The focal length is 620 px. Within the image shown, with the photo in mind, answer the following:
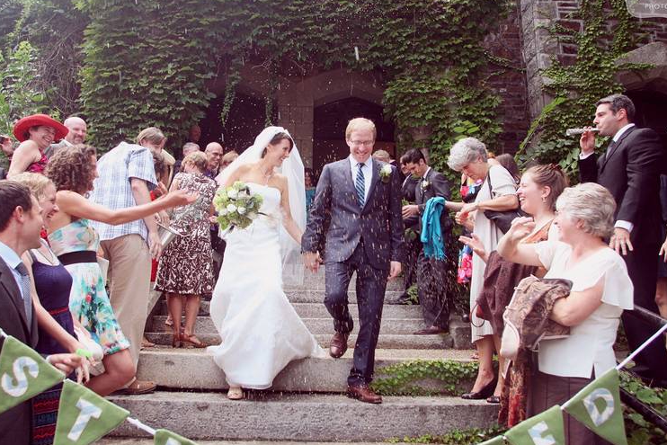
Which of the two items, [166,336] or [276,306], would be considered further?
[166,336]

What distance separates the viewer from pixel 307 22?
10.4 metres

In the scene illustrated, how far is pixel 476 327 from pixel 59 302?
3131mm

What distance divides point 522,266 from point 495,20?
731 cm

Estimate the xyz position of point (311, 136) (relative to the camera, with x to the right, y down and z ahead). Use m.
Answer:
(-0.42, -1.62, 11.76)

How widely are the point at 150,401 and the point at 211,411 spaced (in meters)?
0.42

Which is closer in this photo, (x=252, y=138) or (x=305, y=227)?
(x=305, y=227)

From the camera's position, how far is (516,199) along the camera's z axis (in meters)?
4.93

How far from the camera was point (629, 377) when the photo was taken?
3591 mm

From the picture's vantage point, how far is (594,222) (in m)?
3.05

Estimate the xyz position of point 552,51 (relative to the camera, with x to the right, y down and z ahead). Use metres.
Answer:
(3.49, -2.72, 10.16)

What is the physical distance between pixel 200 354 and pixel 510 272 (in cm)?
244

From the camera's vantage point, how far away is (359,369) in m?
4.60

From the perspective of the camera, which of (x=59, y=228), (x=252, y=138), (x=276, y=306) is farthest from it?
(x=252, y=138)

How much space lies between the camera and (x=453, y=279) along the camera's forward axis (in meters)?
6.90

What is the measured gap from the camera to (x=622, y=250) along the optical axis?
405 centimetres

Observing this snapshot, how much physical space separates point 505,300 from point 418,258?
9.90 ft

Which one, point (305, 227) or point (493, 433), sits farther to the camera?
point (305, 227)

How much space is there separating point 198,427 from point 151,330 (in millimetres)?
2332

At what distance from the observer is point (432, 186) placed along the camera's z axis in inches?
276

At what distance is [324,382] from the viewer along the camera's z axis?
4.80 meters

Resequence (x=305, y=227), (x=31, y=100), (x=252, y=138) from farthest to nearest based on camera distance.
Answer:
(x=252, y=138) > (x=31, y=100) > (x=305, y=227)

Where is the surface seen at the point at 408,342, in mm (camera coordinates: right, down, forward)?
(754, 1213, 6217)
